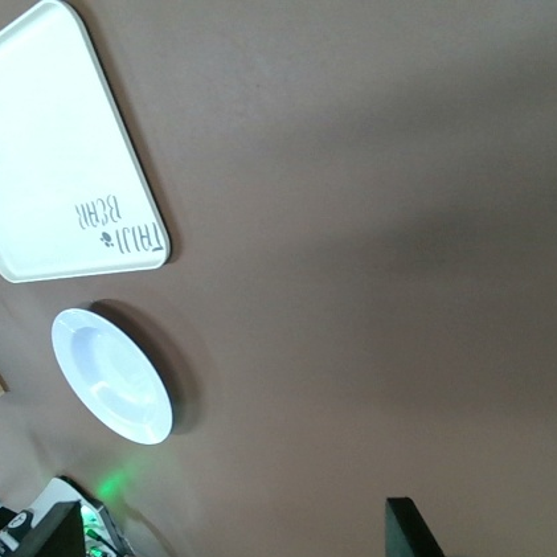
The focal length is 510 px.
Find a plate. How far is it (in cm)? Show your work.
Position in the image: (110, 373)
Edges: (55, 320), (169, 433)
Size in pixels = sqrt((169 - 55)**2 + (433 - 320)**2) = 161 px
Actual size ~ 21.6 cm
Distance from the camera = focal length * actual size / size in pixels = 510 * 21.6 / 161 = 68.4 cm
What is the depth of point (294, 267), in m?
0.468
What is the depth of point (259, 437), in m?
0.628
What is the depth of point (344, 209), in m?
0.410
